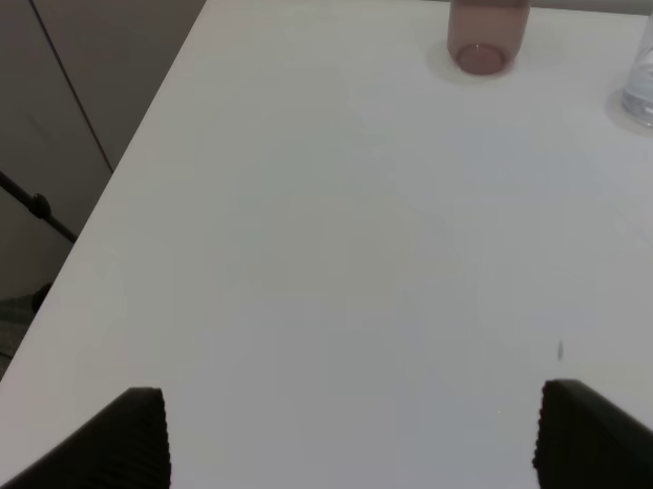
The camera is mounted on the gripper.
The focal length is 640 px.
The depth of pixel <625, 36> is 58 cm.
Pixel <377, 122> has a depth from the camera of 52 cm.
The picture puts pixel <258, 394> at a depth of 37 cm.
